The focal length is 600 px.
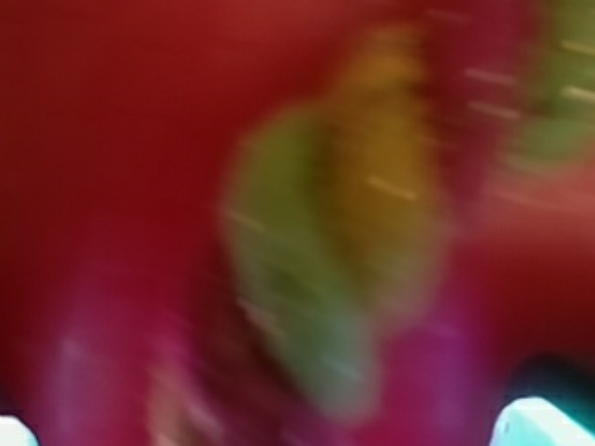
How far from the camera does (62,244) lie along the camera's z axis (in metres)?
0.069

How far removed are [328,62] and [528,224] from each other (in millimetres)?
31

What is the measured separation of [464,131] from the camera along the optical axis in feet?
0.229

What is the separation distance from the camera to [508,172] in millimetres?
71

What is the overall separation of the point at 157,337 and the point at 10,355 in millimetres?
18

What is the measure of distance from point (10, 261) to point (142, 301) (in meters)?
0.017

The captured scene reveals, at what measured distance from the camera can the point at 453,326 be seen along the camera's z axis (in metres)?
0.074

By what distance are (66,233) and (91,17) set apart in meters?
0.026

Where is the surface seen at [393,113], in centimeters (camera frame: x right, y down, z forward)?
(1.1, -1.2, 6.8)

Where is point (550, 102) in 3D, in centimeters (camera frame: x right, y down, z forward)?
(2.9, -1.4, 7.0)

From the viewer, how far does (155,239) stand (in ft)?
0.231

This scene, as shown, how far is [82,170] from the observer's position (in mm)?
69

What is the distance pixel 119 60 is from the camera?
6.8 cm

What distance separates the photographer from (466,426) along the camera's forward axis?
7.6cm

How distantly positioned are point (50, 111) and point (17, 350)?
0.095 feet

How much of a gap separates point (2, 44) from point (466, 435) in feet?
0.241

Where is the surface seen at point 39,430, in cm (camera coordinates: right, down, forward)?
(-3.2, 2.6, 7.2)

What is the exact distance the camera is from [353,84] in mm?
68
